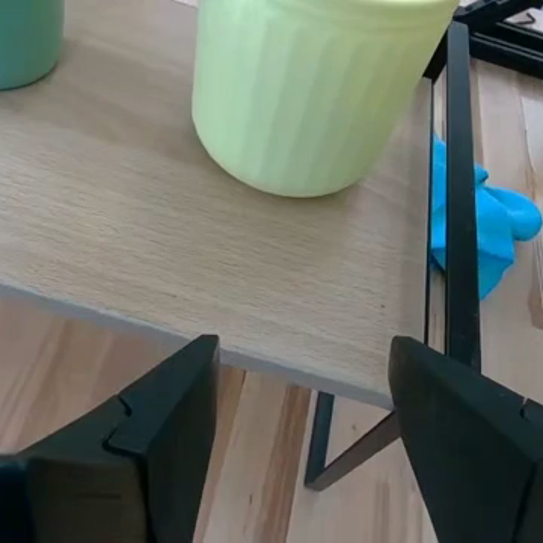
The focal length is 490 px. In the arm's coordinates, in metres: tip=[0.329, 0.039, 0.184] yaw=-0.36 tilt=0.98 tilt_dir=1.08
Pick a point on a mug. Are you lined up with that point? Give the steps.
Mug: at (302, 91)
Going straight down, the gripper lands at: (224, 514)
Offset right in the image ≈ -0.001 m
Offset up in the image ≈ 0.090 m
Image right, in the arm's axes = (cos(yaw), sin(yaw)) = (cos(-0.36), sin(-0.36)) = (0.936, -0.352)
Image up, in the arm's axes = (-sin(yaw), cos(yaw)) = (0.352, 0.936)
Move = offset right × image right + offset up × image up = -0.001 × (0.936, -0.352) + 0.090 × (0.352, 0.936) = (0.031, 0.085) m
Goal = tip + move = (0.329, 0.039) + (0.031, 0.085) = (0.360, 0.124) m
Length of the move = √(0.031² + 0.085²) = 0.090 m
Lined up (within 0.02 m)? 0.090 ≥ 0.02, so no
